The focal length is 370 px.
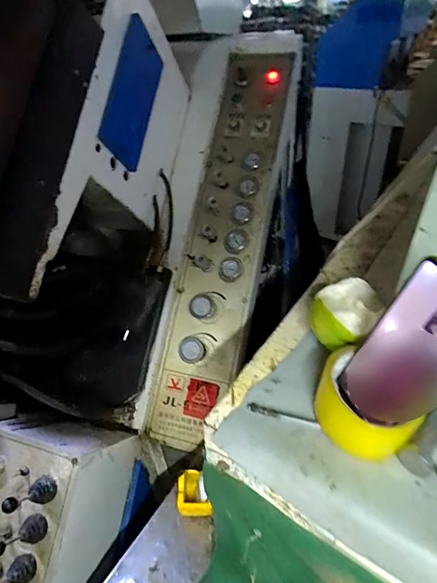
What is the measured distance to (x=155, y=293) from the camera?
2.607ft

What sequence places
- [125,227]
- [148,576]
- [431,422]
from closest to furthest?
[431,422]
[148,576]
[125,227]

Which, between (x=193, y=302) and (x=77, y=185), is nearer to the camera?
(x=77, y=185)

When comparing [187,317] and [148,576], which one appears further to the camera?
[187,317]

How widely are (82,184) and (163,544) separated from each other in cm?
60.7

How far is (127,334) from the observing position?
0.813 meters

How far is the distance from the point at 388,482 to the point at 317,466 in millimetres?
60

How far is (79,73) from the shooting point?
550 millimetres

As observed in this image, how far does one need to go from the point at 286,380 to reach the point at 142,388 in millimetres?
502

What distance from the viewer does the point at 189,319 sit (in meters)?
0.849

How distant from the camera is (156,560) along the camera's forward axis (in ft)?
1.889

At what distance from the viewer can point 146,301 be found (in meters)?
0.795

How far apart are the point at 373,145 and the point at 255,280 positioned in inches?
69.37

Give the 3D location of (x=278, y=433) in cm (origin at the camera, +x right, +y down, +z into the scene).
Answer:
(5.9, 14.0, 36.3)

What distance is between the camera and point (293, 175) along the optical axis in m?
1.177

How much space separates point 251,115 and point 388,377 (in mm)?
793

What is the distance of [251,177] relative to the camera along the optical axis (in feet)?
2.934

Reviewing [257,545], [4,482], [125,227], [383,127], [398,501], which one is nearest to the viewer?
[398,501]

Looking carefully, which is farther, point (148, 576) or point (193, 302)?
point (193, 302)

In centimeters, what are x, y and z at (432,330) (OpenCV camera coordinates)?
(17.0, 3.1, 29.1)

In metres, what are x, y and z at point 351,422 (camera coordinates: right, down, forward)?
(0.119, 0.117, 0.327)

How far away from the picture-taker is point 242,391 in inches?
15.97

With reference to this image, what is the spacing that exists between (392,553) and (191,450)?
576 mm
